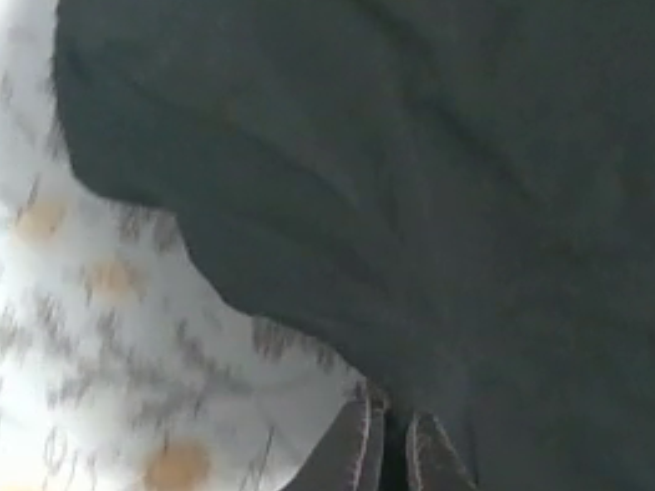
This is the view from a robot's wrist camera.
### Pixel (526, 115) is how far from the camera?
0.356m

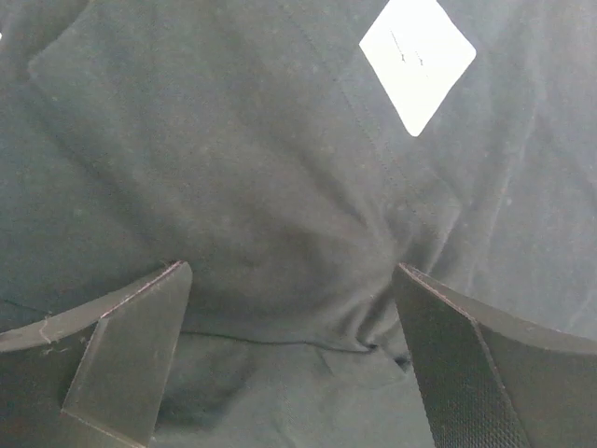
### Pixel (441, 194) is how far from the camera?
0.190m

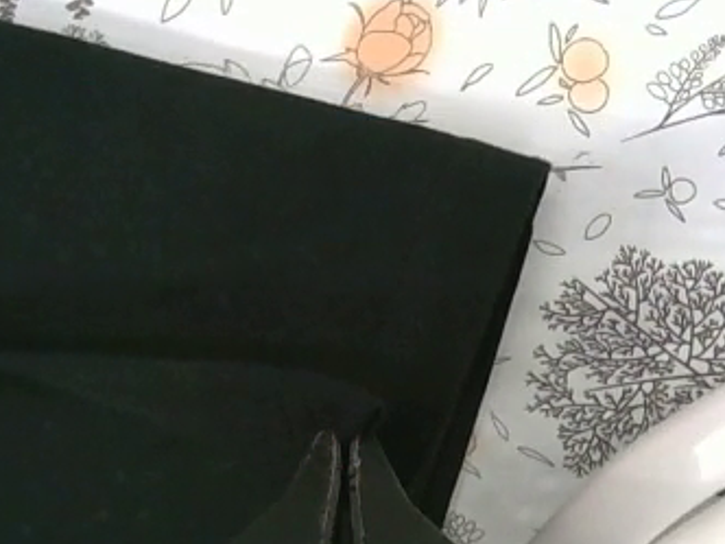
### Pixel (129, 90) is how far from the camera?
0.220m

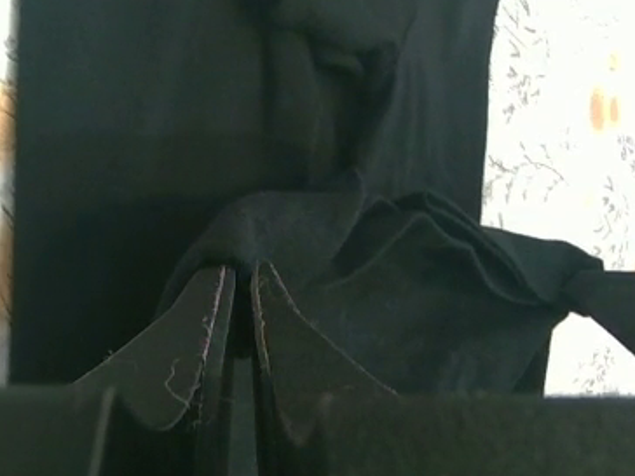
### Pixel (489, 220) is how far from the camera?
0.379m

